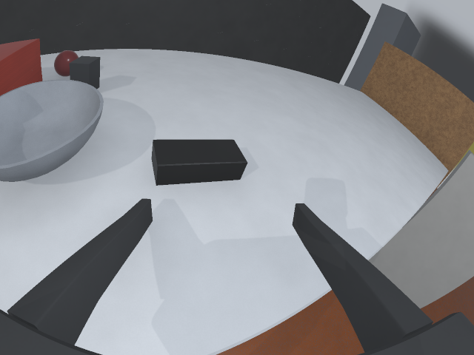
up or down in the picture so the gripper points at the block at x=86, y=70
Tell me briefly.
Answer:
Move the hand up.
Where does the bowl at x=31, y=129 lie vertically with respect to the gripper's line of approach, according to the wrist camera, in millimeters? Tell me briefly.
Answer:
It's 64 mm up.
How far do the fingertips need to slide left or right to match up with the block at x=196, y=160, in millimeters? Tell me briefly.
Answer:
Just about 21 mm left.
Determine the left-right offset of the bowl from the fingertips. Answer in millimeters. Tell me briefly.
Answer:
197 mm left to line up with the bowl.
What's the distance from my viewpoint to the block at x=196, y=160, in millimeters? Tell me briefly.
Answer:
Maybe 174 mm.
